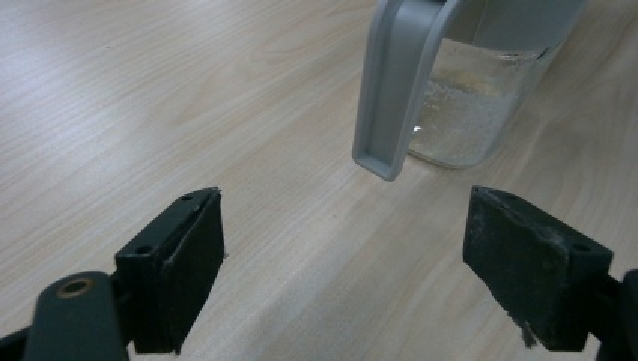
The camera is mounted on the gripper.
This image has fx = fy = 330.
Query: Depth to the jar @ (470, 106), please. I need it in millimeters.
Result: 137 millimeters
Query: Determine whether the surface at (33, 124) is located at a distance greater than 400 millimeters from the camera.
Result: no
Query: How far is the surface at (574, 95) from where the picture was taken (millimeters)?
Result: 200 millimeters
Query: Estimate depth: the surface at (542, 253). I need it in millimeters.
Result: 67 millimeters
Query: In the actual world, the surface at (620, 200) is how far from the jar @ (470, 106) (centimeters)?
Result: 9.1 centimeters
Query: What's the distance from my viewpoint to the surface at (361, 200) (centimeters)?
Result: 15.9 centimeters
